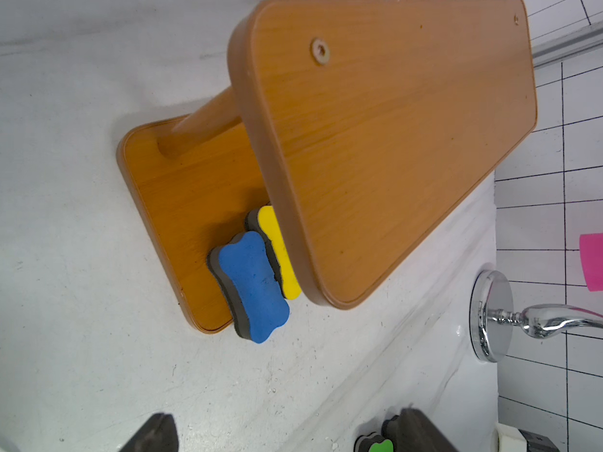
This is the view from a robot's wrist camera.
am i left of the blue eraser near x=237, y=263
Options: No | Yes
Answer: No
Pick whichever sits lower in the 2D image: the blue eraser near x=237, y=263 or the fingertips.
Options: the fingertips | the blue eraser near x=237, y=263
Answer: the fingertips
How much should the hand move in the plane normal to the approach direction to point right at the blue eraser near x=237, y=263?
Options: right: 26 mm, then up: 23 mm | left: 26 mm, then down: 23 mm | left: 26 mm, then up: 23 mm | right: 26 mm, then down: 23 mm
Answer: left: 26 mm, then down: 23 mm
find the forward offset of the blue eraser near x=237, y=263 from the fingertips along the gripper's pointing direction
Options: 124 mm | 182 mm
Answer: 124 mm
